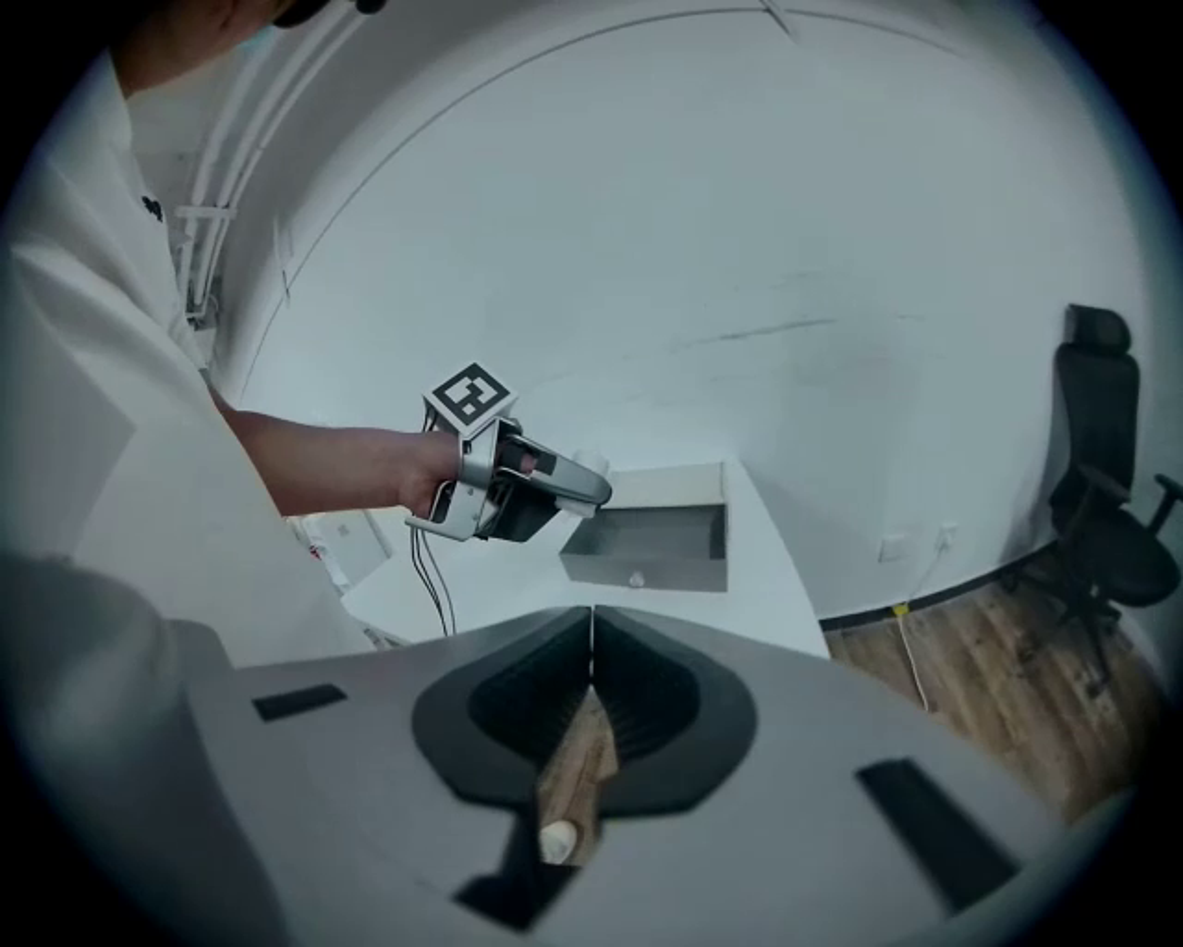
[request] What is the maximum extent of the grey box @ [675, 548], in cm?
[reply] 21 centimeters
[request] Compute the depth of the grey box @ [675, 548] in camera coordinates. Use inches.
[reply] 14 inches
